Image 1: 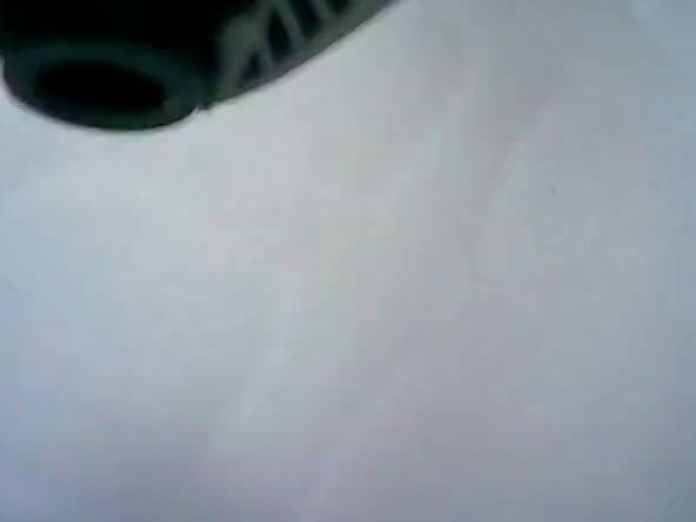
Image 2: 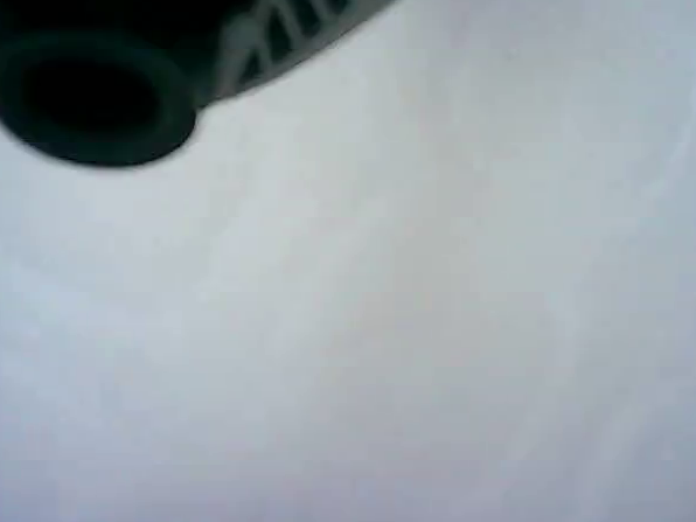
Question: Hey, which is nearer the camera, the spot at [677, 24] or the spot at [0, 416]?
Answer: the spot at [677, 24]

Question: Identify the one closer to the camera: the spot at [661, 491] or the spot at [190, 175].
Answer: the spot at [190, 175]

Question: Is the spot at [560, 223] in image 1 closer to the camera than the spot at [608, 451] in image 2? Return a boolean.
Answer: true

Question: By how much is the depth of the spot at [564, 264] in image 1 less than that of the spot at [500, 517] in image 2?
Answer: 5.3 cm

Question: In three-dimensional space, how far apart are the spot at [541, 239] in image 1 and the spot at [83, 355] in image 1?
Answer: 20.1 cm

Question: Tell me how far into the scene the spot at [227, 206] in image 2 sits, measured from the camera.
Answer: 23.4 cm

